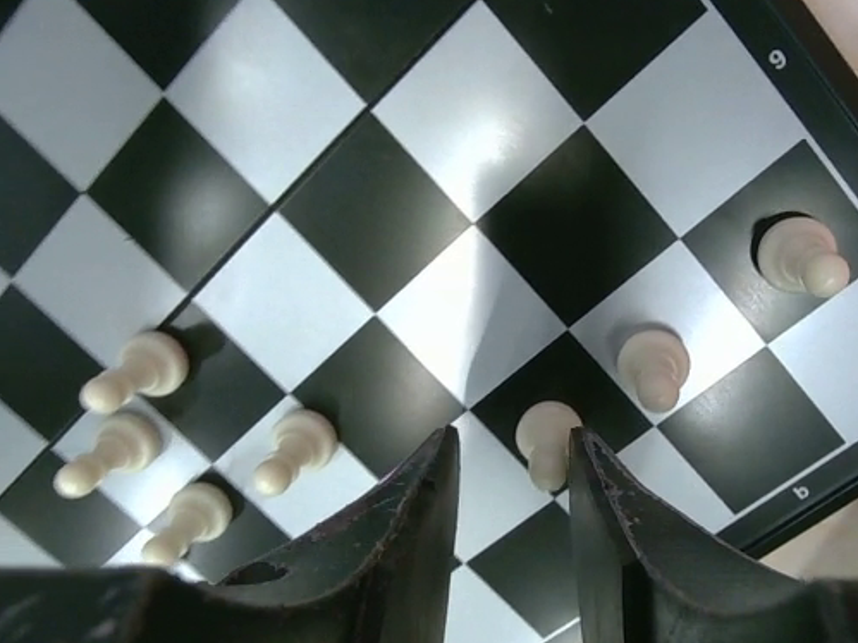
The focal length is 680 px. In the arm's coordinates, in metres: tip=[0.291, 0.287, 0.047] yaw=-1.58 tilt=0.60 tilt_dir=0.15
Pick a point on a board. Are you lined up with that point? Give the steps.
Board: pixel (399, 172)
Spot straight below the gripper: (517, 432)
Error right in the picture: about -0.026 m
Error up in the picture: about 0.057 m
Picture right, in the arm's axes = (cos(yaw), sin(yaw)) = (cos(-1.58), sin(-1.58)) = (-0.009, -1.000)
Picture up, in the arm's axes = (-sin(yaw), cos(yaw)) = (1.000, -0.009)
Move = error right * picture right + error up * picture up = -0.026 * (-0.009, -1.000) + 0.057 * (1.000, -0.009) = (0.057, 0.025) m
New position = tip + move = (0.291, 0.287) + (0.057, 0.025) = (0.348, 0.312) m
Distance to move = sqrt(0.057^2 + 0.025^2) = 0.062 m
Lined up (within 0.02 m)? 0.062 >= 0.02, so no
